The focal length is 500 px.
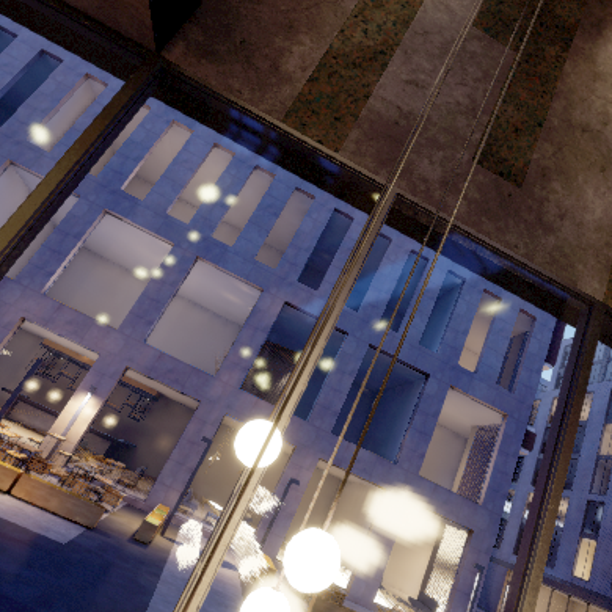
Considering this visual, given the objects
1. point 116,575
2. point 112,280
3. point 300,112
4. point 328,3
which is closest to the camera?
point 300,112

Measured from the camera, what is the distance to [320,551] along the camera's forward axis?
1726mm

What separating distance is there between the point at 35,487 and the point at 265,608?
1282 centimetres

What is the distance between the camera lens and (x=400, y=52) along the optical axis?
4.22 metres

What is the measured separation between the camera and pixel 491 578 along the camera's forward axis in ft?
146

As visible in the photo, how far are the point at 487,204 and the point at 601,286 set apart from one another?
1.20 metres

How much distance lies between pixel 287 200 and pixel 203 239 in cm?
410

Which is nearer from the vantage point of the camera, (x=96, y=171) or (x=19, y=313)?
(x=19, y=313)

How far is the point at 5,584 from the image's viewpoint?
311 inches

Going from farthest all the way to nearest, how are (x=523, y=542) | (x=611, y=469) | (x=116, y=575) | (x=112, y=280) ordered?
1. (x=611, y=469)
2. (x=112, y=280)
3. (x=116, y=575)
4. (x=523, y=542)

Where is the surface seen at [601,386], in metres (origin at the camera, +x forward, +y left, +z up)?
(41.24, -25.94, -7.02)

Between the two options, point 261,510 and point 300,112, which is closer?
point 300,112

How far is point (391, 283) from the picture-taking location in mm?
22239

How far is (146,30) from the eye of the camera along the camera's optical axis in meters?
3.63

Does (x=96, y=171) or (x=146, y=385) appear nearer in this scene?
(x=146, y=385)

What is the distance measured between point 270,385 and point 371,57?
25061mm

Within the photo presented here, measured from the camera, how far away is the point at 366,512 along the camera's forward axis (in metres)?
21.1

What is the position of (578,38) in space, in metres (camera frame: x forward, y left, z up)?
(4.68, -2.79, 2.74)

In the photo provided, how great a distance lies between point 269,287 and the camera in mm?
21284

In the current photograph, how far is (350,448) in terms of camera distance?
20.1 metres

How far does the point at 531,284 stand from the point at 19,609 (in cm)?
763

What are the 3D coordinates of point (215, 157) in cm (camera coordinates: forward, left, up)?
(2381, 404, 698)

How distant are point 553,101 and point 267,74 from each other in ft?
8.77
